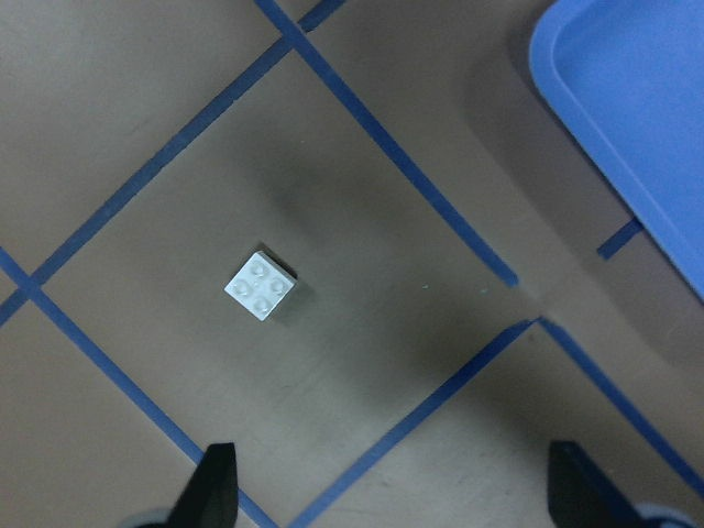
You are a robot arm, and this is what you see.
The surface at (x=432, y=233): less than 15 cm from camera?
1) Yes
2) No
2) No
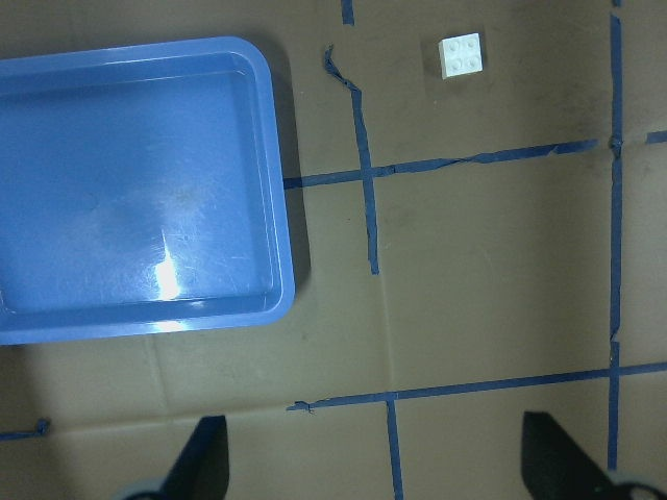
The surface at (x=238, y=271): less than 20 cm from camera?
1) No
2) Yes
1) No
